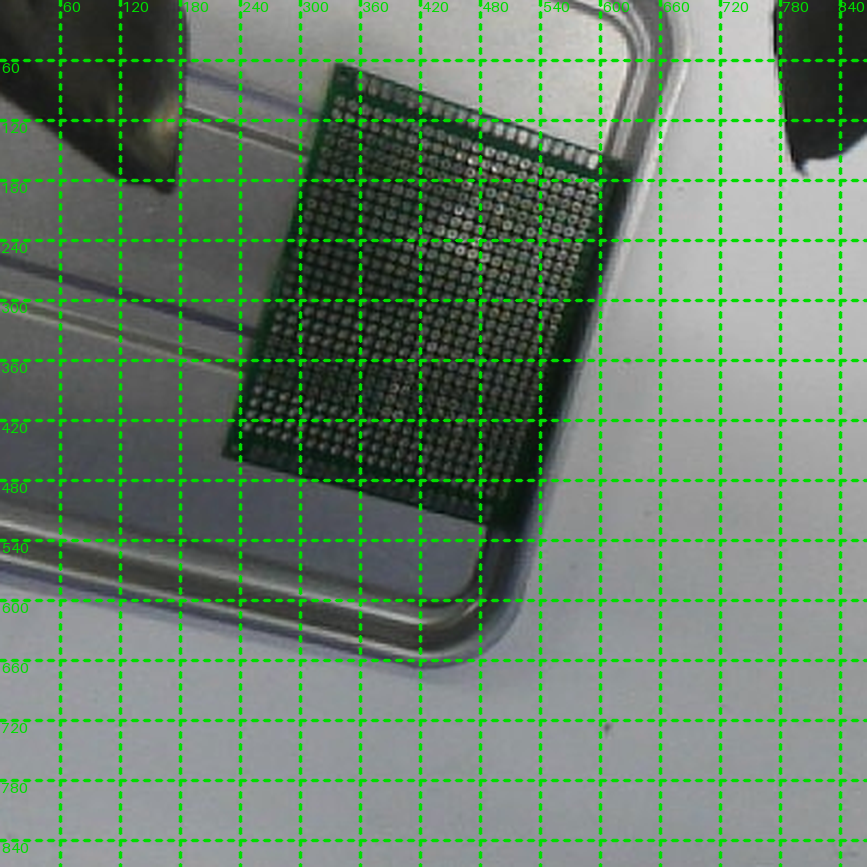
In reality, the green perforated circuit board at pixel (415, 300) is 6.3cm wide.
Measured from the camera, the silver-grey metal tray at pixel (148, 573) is 21.4cm away.
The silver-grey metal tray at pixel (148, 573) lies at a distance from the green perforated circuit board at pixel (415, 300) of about 7.6cm.
